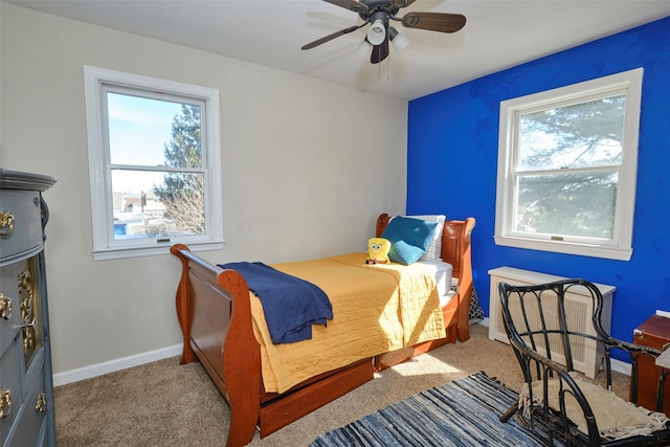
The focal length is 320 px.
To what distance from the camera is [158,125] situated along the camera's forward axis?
2.62 m

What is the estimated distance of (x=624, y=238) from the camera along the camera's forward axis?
237 centimetres

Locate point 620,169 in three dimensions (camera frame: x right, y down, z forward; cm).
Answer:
(216, -41, 241)

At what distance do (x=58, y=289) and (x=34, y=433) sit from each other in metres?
1.53

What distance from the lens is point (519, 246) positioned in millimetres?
2994

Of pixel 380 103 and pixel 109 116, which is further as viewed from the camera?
pixel 380 103

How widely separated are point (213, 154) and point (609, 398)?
299 centimetres

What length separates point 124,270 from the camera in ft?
8.12

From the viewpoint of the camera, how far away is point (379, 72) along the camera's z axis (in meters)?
3.14

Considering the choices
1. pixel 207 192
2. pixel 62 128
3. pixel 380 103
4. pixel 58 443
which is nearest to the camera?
pixel 58 443

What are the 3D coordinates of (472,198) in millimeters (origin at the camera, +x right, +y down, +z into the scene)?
(1458, -266, 3365)

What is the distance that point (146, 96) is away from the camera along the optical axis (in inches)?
100

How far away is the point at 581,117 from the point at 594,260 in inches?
46.5

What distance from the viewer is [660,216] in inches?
88.1

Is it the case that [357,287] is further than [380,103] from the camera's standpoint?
No

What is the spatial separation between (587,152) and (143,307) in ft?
12.6

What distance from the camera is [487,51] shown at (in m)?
2.68

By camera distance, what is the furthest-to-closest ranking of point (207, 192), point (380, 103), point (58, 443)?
point (380, 103) > point (207, 192) > point (58, 443)

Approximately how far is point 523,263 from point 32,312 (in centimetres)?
340

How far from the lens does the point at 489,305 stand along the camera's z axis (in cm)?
317

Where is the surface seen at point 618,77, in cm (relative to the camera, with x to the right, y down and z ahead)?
(211, -109, 237)

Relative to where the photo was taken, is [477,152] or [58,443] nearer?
[58,443]

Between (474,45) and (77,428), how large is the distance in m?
3.77
